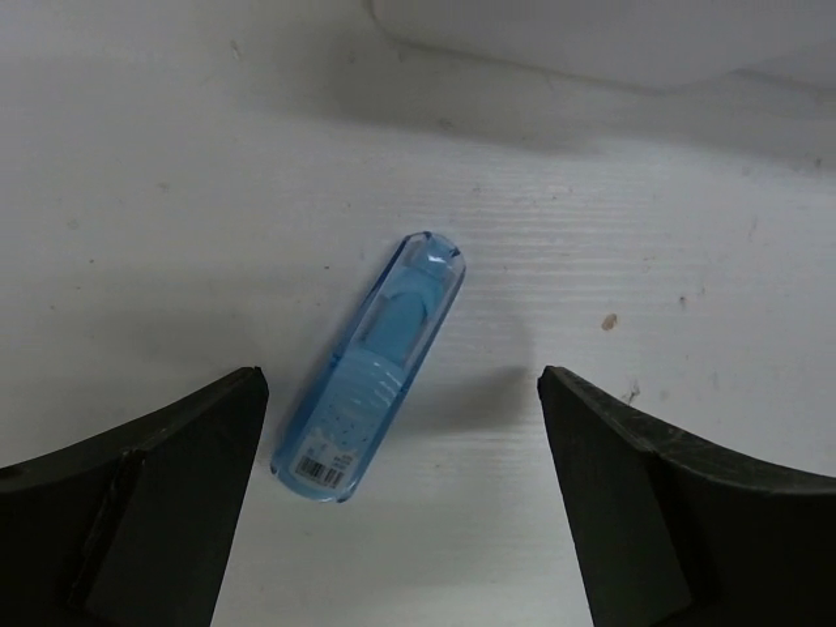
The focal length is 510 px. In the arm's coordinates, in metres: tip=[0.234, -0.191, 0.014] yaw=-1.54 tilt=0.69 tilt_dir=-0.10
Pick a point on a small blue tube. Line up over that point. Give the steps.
Small blue tube: pixel (337, 427)
Going straight down, the gripper lands at: (401, 376)
Error right in the picture ~ -0.019 m
Error up in the picture ~ -0.012 m
Picture right, in the arm's axes = (cos(yaw), sin(yaw)) = (cos(-1.54), sin(-1.54)) = (0.031, -1.000)
Picture up, in the arm's axes = (-sin(yaw), cos(yaw)) = (1.000, 0.031)
Move = error right * picture right + error up * picture up = -0.019 * (0.031, -1.000) + (-0.012) * (1.000, 0.031) = (-0.013, 0.019) m
Target = tip + move = (0.234, -0.191) + (-0.013, 0.019) = (0.221, -0.172) m
Length of the move = sqrt((-0.013)**2 + 0.019**2) = 0.023 m
Lined up already (within 0.02 m)? 0.023 >= 0.02, so no
